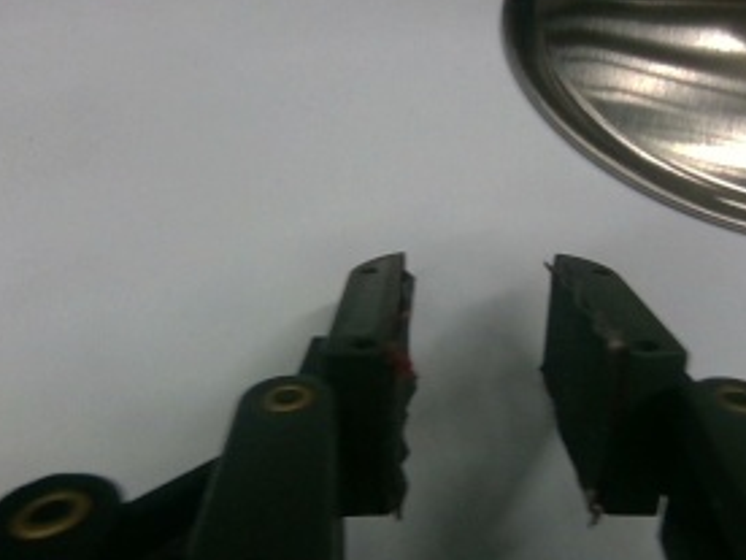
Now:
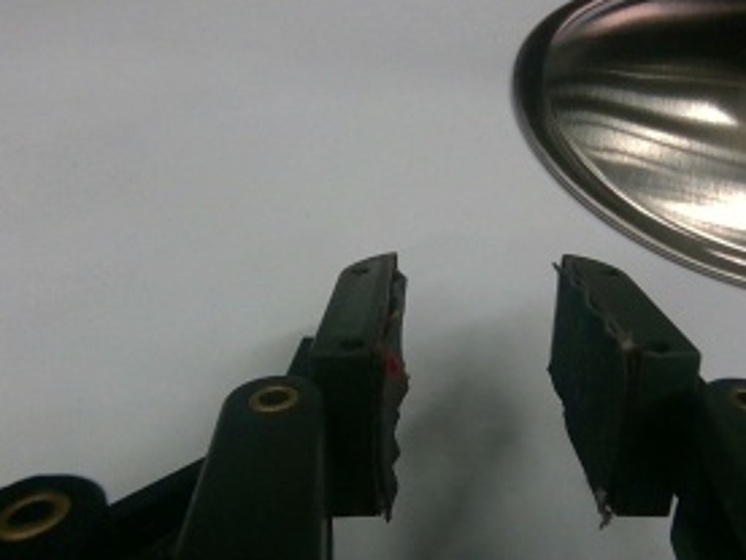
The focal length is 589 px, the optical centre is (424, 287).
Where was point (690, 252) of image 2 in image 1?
[700, 201]
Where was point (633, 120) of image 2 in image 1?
[636, 53]
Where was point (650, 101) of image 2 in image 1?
[654, 31]
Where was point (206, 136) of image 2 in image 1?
[170, 97]
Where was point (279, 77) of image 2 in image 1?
[247, 26]
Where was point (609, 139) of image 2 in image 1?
[609, 76]
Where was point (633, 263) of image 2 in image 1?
[637, 216]
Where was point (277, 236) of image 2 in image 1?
[247, 204]
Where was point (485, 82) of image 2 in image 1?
[471, 19]
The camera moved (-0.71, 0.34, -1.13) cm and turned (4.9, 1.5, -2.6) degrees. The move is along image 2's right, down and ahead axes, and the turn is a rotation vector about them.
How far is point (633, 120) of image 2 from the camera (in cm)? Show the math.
In image 1: (636, 53)
Lens distortion: small
Without the rotation = (636, 53) rotated by (-4.9, -1.5, 2.6) degrees = (622, 120)
Disparity in x = 622 - 633 = -11 px
Pixels from centre = 622 - 424 = 198 px
Depth = (focal length * move right - pixels from centre * move ahead) / disparity = (589 * (-0.71) - 198 * (-1.13)) / (-11) = (-418.19 - (-223.74)) / (-11) = -194.45 / (-11) = 17.7 cm
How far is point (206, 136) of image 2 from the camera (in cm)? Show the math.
In image 1: (170, 97)
Lens distortion: small
Without the rotation = (170, 97) rotated by (-4.9, -1.5, 2.6) degrees = (166, 138)
Disparity in x = 166 - 206 = -40 px
Pixels from centre = 166 - 424 = -258 px
Depth = (focal length * move right - pixels from centre * move ahead) / disparity = (589 * (-0.71) - (-258) * (-1.13)) / (-40) = (-418.19 - 291.54) / (-40) = -709.73 / (-40) = 17.7 cm
